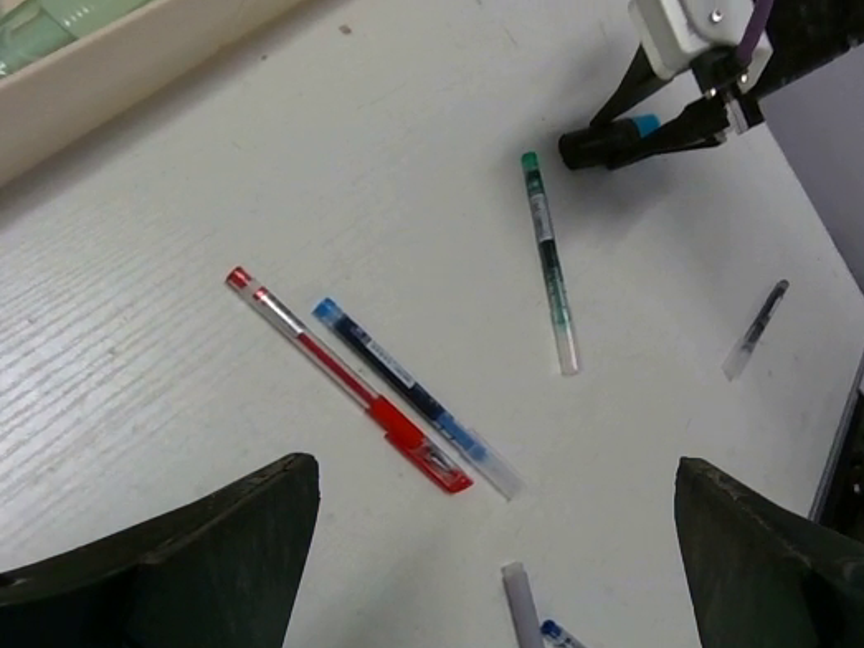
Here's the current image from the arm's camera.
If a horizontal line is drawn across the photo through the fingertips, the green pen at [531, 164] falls above it.
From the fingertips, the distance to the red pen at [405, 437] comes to 16.9 centimetres.
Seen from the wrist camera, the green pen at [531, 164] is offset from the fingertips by 1.3 centimetres right.
